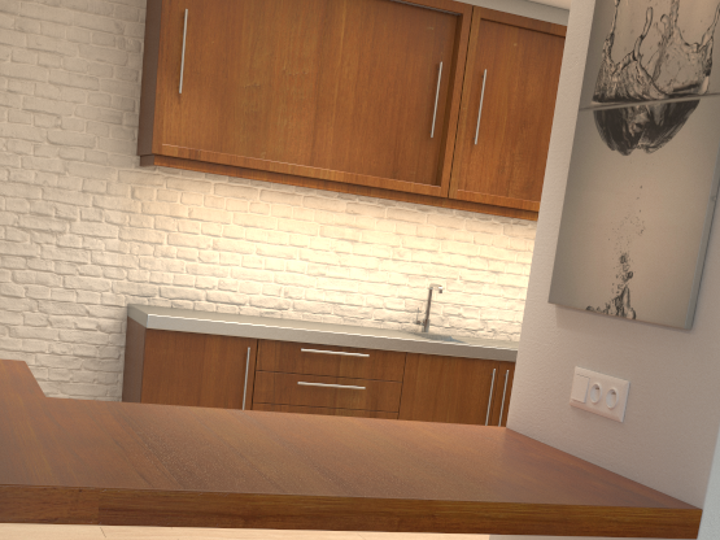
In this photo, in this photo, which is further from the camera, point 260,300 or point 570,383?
point 260,300

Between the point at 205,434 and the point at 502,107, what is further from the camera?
the point at 502,107

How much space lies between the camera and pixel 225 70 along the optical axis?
622 cm

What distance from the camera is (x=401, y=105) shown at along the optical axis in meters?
6.61

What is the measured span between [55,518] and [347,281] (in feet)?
16.3

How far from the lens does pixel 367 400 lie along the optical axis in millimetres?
6412

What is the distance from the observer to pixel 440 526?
91.1 inches

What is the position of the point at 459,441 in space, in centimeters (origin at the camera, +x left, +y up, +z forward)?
(-27, -46, 309)

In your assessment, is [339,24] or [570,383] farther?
[339,24]

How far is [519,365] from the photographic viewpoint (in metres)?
3.45

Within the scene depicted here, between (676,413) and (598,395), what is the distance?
1.13 feet

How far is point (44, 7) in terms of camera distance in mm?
6310

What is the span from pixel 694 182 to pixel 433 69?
13.2 ft

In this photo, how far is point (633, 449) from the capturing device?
2835 millimetres

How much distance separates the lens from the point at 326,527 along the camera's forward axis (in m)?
2.22

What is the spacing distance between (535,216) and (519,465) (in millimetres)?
4171

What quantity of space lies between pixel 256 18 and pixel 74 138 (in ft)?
3.77

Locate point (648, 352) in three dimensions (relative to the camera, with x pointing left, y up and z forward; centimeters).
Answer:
(-72, -20, 284)

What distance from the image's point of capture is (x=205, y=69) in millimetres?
6182

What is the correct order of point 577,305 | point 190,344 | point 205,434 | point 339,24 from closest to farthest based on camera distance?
point 205,434
point 577,305
point 190,344
point 339,24

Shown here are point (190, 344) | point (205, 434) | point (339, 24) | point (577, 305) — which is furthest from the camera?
point (339, 24)

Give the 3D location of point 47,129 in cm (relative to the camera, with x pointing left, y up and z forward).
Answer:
(164, 71, 634)

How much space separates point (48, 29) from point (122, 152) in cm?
69
